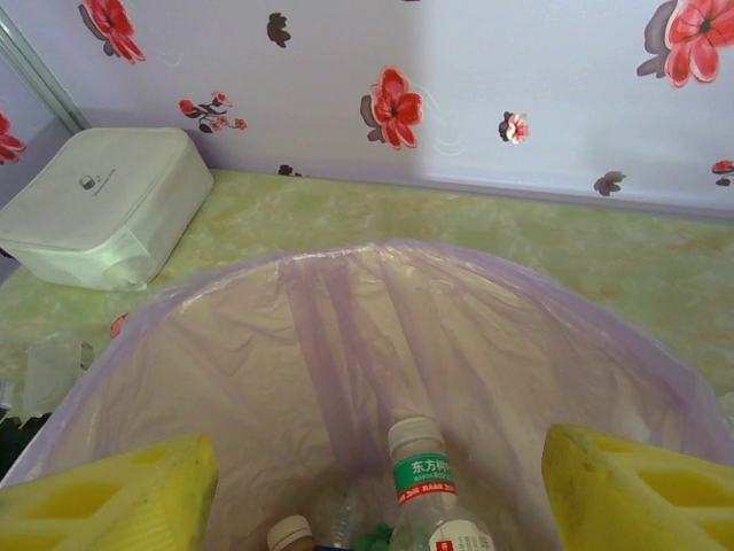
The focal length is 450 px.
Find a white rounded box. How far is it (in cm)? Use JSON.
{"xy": [98, 223], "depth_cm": 58.7}
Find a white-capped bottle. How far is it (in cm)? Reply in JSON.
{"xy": [434, 522], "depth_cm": 27.3}
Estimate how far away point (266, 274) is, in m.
0.212
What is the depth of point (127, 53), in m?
0.658
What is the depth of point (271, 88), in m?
0.628
